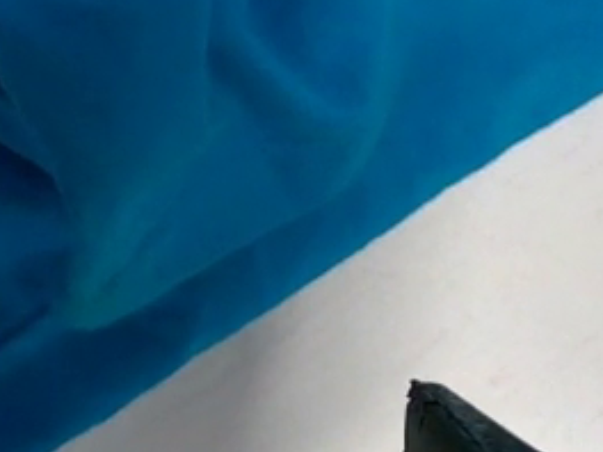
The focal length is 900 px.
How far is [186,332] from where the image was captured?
18.6 centimetres

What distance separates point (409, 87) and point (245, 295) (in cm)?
5.5

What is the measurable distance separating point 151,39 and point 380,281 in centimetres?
11.1

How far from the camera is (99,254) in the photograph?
0.131m

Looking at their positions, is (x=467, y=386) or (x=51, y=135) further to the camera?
(x=467, y=386)

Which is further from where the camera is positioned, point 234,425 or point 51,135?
point 234,425

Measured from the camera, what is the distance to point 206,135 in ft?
0.455

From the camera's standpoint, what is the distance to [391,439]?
0.240 meters

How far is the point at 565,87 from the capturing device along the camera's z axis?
0.204 metres

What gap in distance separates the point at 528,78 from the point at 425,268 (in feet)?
0.167

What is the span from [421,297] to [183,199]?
0.097 m

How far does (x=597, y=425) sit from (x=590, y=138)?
0.092m

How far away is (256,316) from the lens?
7.66 inches

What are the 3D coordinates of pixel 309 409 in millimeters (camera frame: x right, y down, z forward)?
(2, 47, 226)

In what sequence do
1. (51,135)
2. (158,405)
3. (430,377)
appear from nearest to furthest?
(51,135)
(158,405)
(430,377)

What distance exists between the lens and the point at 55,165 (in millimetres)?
120

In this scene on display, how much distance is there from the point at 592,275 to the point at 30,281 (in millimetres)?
148

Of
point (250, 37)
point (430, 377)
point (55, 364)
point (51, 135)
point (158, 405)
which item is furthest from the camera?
point (430, 377)

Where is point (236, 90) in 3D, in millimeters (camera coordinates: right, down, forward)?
(-10, -21, 141)

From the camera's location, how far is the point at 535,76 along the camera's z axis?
19.9 centimetres

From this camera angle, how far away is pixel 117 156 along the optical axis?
0.124 m

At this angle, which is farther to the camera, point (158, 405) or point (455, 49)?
point (158, 405)

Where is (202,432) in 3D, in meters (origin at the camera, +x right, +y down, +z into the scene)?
(-0.025, 0.051, 0.217)
